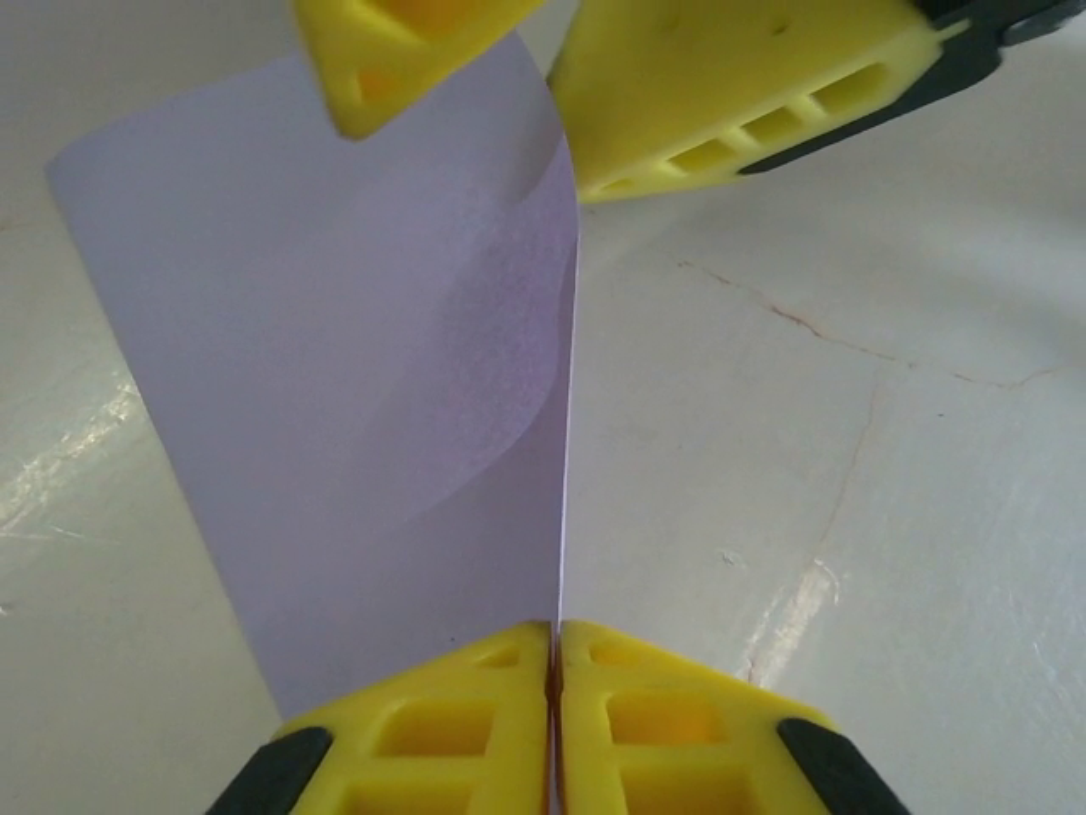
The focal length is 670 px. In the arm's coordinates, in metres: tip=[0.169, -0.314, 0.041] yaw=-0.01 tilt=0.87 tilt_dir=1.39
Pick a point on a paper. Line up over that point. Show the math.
Paper: pixel (341, 314)
Going straight down, the gripper lands at: (523, 663)
Error right in the image: about -0.039 m
Error up in the image: about 0.068 m
Image right, in the arm's axes = (cos(yaw), sin(yaw)) = (cos(-0.01), sin(-0.01)) = (1.000, -0.010)
Image up, in the arm's axes = (-sin(yaw), cos(yaw)) = (0.010, 1.000)
Move = error right * image right + error up * image up = -0.039 * (1.000, -0.010) + 0.068 * (0.010, 1.000) = (-0.038, 0.068) m
Target = tip + move = (0.169, -0.314) + (-0.038, 0.068) = (0.131, -0.246) m
Length of the move = sqrt((-0.038)^2 + 0.068^2) = 0.078 m
Lined up before the move (within 0.02 m)? 0.078 >= 0.02, so no
